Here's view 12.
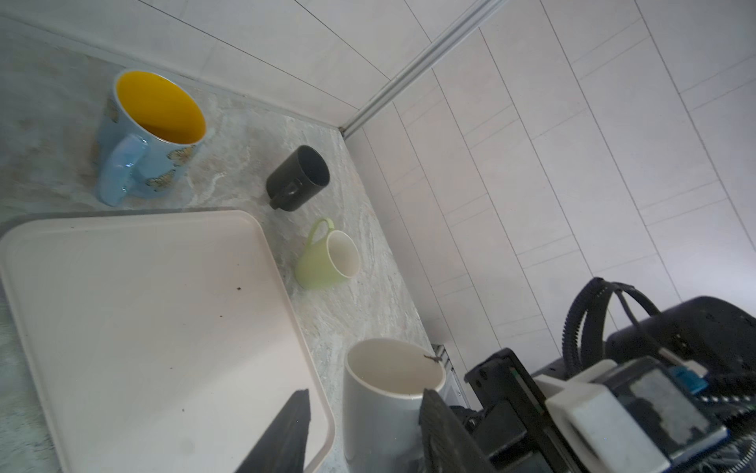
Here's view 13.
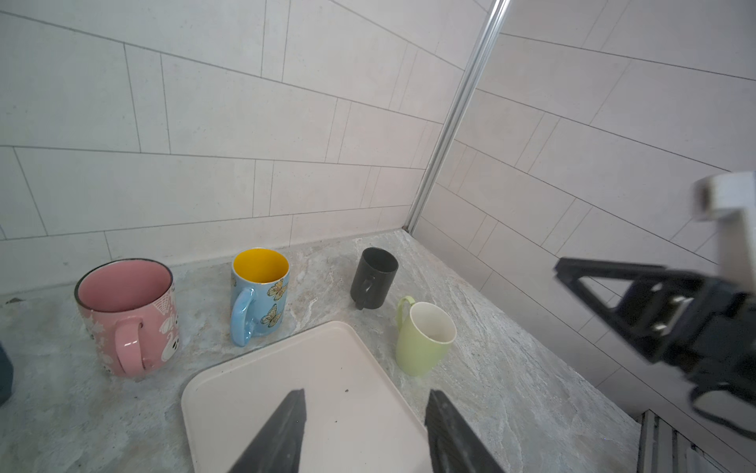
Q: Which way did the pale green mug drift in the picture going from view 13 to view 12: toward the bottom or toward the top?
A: Toward the top.
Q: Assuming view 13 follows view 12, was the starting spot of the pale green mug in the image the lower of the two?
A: No.
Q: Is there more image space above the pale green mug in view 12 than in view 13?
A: No.
